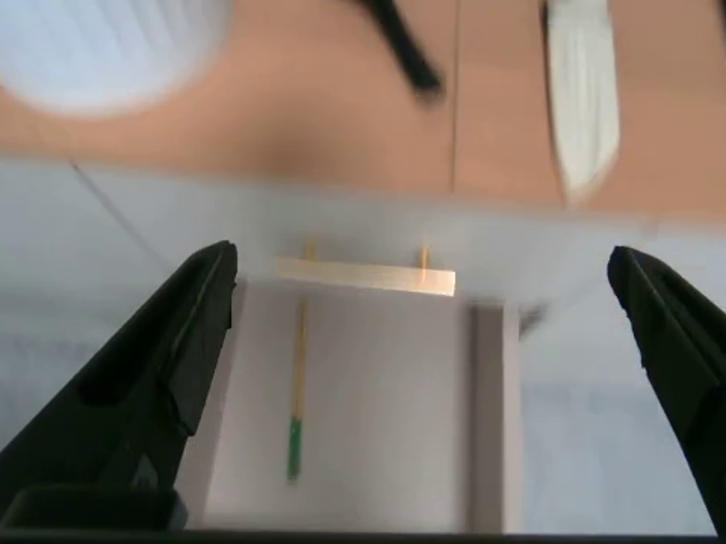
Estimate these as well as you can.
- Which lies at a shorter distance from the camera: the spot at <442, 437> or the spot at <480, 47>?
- the spot at <480, 47>
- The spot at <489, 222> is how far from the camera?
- 0.314 m
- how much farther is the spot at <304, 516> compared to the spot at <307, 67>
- 0.250 m
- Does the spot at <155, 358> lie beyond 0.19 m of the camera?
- no
